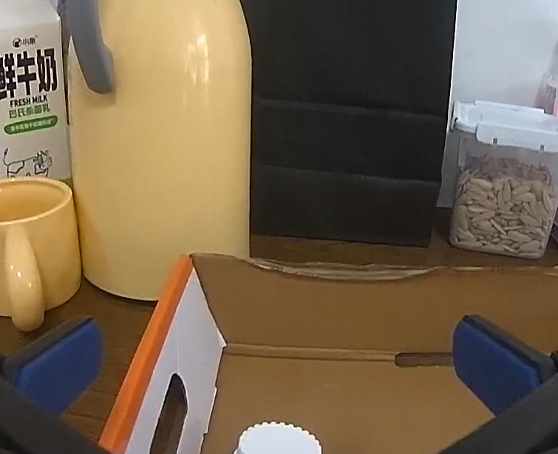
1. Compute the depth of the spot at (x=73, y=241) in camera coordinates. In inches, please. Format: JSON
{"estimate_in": 16}
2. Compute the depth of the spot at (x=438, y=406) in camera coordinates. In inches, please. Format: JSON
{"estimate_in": 12}
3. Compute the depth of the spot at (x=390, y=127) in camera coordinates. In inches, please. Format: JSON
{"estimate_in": 19}
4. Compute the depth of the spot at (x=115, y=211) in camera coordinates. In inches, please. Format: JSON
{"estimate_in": 15}
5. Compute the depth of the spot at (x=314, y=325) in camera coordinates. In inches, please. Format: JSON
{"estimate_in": 13}
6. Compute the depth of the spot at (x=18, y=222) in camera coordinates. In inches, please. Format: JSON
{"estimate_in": 13}
